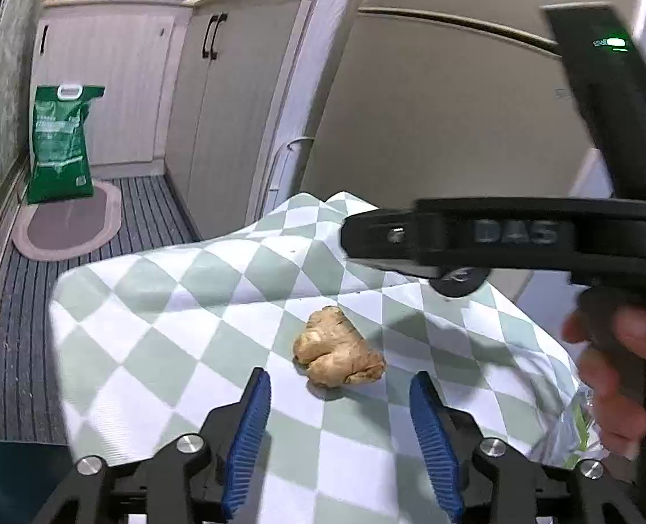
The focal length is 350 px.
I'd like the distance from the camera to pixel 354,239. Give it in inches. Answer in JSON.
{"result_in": 6.0}
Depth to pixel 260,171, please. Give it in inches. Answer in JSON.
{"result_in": 24.1}
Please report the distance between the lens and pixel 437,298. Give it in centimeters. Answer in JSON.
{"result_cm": 23.5}
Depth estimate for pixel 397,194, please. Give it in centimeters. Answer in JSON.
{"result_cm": 44.6}
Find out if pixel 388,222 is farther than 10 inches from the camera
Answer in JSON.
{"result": false}
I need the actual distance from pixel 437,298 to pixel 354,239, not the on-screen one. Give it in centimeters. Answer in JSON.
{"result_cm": 11.3}
